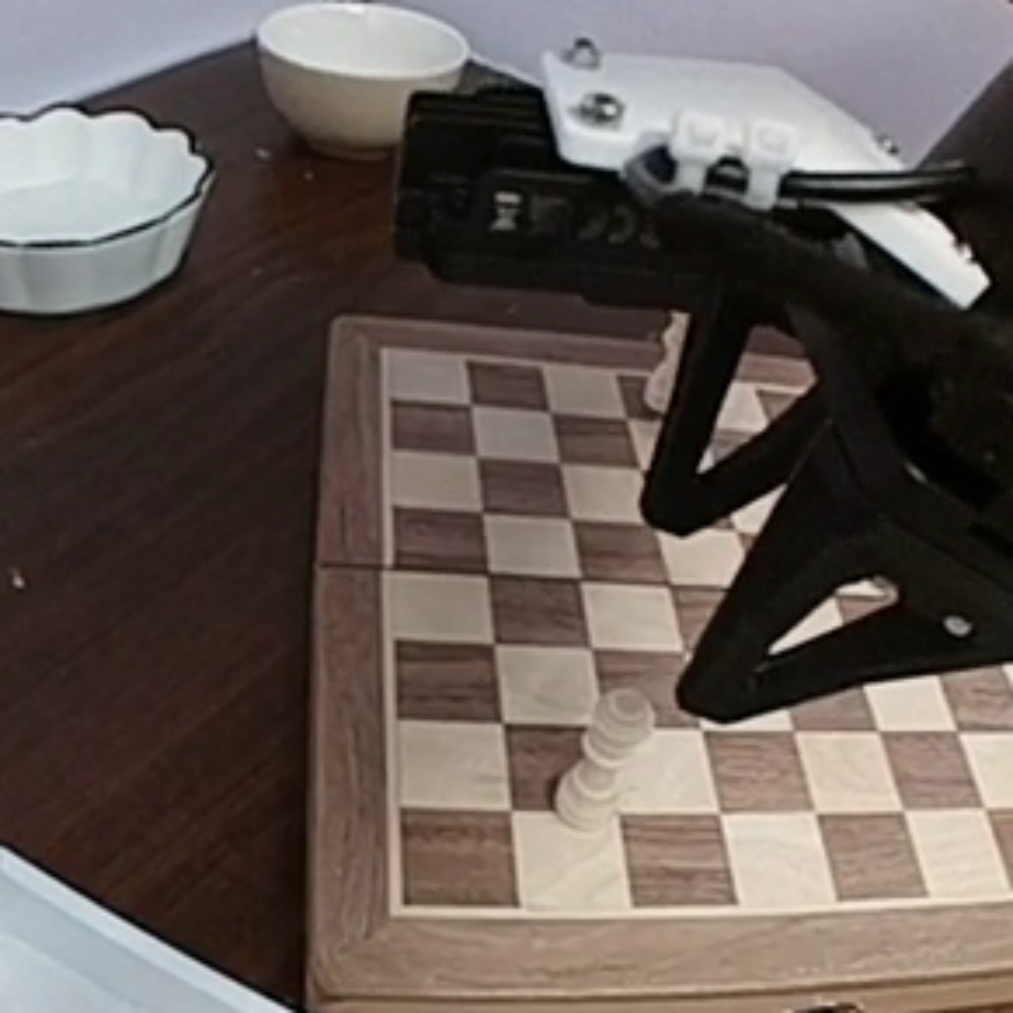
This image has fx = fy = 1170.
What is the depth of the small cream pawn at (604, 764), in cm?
32.1
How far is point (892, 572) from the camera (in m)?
0.188
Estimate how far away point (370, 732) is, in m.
0.327
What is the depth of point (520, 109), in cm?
17.0
